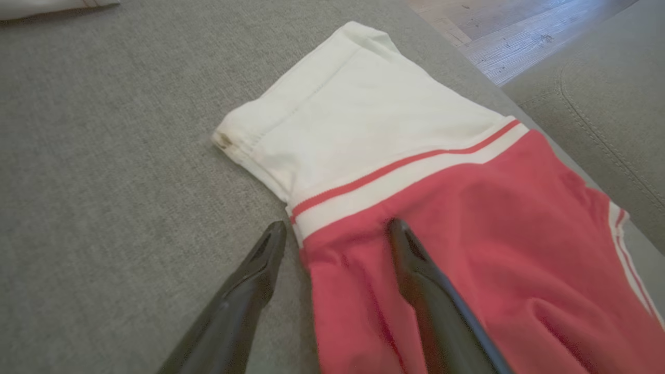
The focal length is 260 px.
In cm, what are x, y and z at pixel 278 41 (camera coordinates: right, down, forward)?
(-3.4, -10.2, 15.6)

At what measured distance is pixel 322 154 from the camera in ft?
0.41

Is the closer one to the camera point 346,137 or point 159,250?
point 159,250

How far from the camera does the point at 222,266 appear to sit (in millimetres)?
99

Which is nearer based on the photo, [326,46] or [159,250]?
[159,250]

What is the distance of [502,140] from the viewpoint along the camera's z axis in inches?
5.87

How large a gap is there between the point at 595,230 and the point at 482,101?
0.352 feet

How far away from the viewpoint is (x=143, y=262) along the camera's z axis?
3.73 inches

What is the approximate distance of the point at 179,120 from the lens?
12.0 cm

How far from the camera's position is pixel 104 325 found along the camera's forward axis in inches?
3.37

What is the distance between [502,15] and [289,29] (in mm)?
1294

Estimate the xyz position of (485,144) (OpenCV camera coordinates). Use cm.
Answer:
(8.8, -3.6, 14.6)

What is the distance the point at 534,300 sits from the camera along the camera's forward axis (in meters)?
0.11

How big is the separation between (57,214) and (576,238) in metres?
0.23

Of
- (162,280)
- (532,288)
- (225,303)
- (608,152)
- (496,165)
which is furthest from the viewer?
(608,152)

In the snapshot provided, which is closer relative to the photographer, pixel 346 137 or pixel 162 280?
pixel 162 280

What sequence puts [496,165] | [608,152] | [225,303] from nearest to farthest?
[225,303] → [496,165] → [608,152]

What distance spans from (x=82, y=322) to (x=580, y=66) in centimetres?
51.0

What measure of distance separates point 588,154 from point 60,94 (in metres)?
0.45

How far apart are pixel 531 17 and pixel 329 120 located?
4.864 feet

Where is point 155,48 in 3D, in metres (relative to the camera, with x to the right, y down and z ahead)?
(-0.098, -0.088, 0.136)

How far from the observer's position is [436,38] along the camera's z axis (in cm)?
19.9

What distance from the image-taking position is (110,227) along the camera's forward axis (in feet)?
0.32
